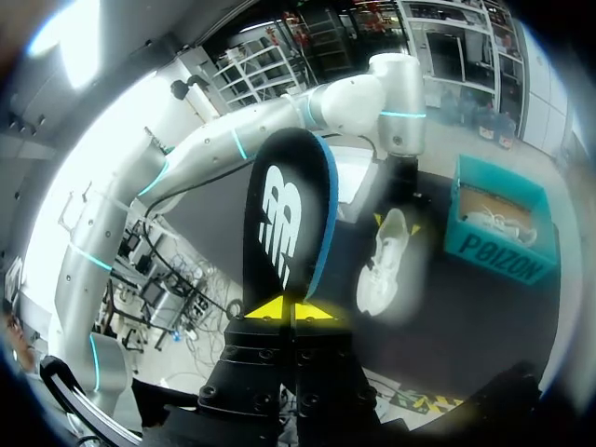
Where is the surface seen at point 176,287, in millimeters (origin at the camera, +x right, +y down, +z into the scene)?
(-1249, 666, 1801)

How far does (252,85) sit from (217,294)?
413.7 cm

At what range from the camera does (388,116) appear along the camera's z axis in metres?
0.264

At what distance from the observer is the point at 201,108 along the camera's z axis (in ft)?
12.387

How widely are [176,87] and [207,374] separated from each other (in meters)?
5.055

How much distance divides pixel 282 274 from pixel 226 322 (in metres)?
1.693

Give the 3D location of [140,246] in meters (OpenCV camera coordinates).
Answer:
(-2.371, 0.319, 2.404)

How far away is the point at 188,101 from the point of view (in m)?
3.456

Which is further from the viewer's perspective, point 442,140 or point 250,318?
point 442,140

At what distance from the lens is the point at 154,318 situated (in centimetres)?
143.3

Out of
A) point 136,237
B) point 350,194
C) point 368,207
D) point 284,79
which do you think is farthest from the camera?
point 284,79

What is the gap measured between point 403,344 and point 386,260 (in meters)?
0.235

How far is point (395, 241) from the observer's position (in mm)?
435

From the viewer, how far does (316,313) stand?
0.094 meters

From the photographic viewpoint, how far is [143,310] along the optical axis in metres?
1.526

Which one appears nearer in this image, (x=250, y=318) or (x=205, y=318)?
(x=250, y=318)

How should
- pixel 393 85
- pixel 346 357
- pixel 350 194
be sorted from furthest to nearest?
pixel 350 194, pixel 393 85, pixel 346 357

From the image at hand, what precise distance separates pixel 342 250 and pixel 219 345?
1.459m

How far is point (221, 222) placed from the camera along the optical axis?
960mm

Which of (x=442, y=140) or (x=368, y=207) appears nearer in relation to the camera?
(x=368, y=207)

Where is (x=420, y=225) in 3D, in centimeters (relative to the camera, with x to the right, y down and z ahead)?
(41.3, 0.0, 53.3)

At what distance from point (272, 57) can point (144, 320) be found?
484.8 cm

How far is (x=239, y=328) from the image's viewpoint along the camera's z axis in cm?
7.8
